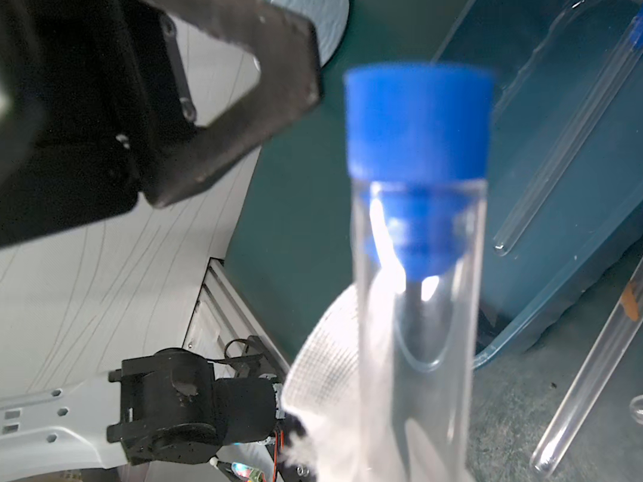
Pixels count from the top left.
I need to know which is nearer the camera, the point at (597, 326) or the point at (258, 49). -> the point at (258, 49)
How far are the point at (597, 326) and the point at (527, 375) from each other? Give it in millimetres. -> about 51 mm
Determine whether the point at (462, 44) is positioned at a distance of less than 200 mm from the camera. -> no
